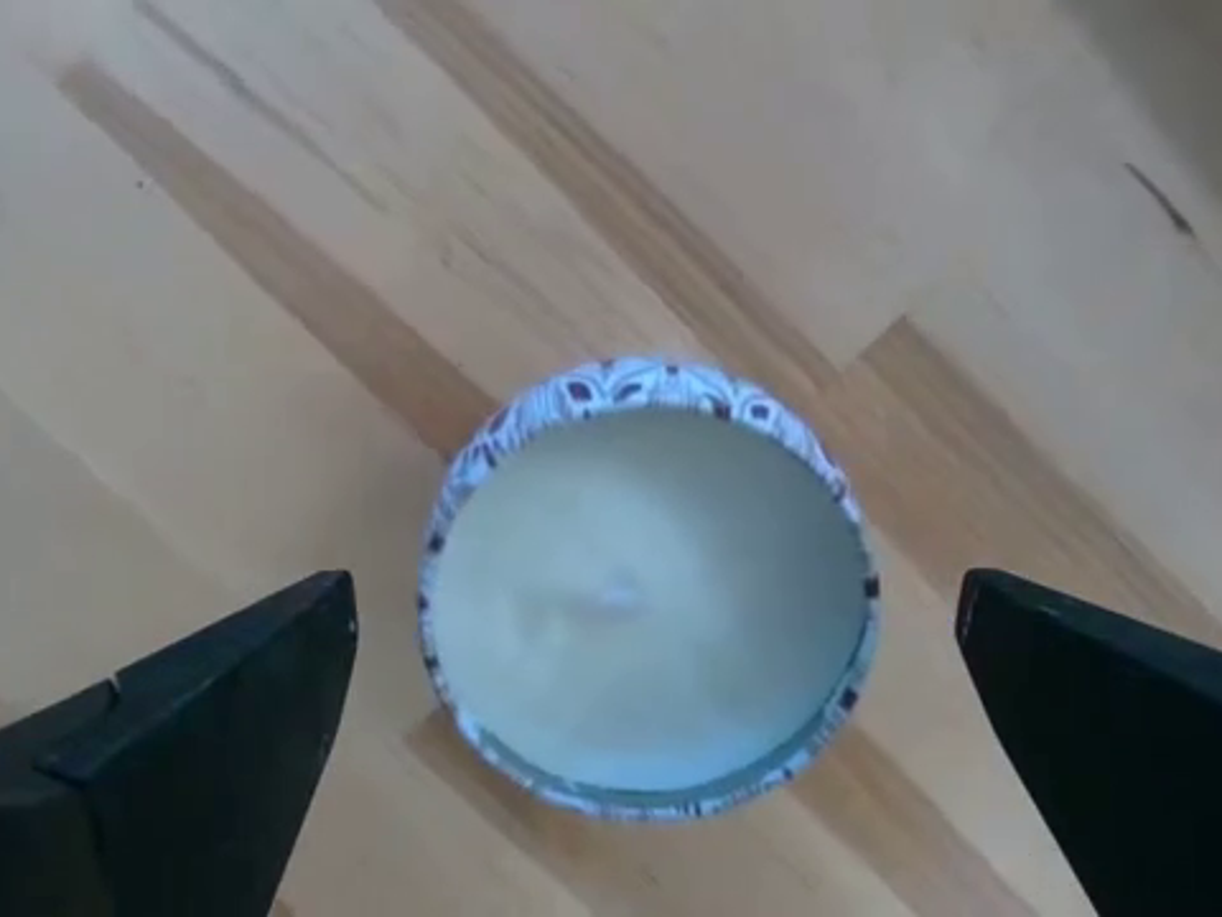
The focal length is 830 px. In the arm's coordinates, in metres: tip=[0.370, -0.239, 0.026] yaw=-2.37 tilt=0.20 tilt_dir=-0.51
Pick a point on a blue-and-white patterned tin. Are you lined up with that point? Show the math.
Blue-and-white patterned tin: pixel (653, 584)
Spot straight below the gripper: (674, 586)
Gap right in the picture ≈ -0.004 m
Gap up in the picture ≈ 0.001 m
Picture right, in the arm's axes = (cos(yaw), sin(yaw)) = (cos(-2.37), sin(-2.37)) = (-0.717, -0.697)
Picture up, in the arm's axes = (-sin(yaw), cos(yaw)) = (0.697, -0.717)
Move = gap right · picture right + gap up · picture up = -0.004 · (-0.717, -0.697) + 0.001 · (0.697, -0.717) = (0.004, 0.002) m
Goal = tip + move = (0.370, -0.239) + (0.004, 0.002) = (0.374, -0.237) m
Distance to move = √(0.004² + 0.002²) = 0.004 m
Lined up (within 0.02 m)? 0.004 < 0.02, so yes
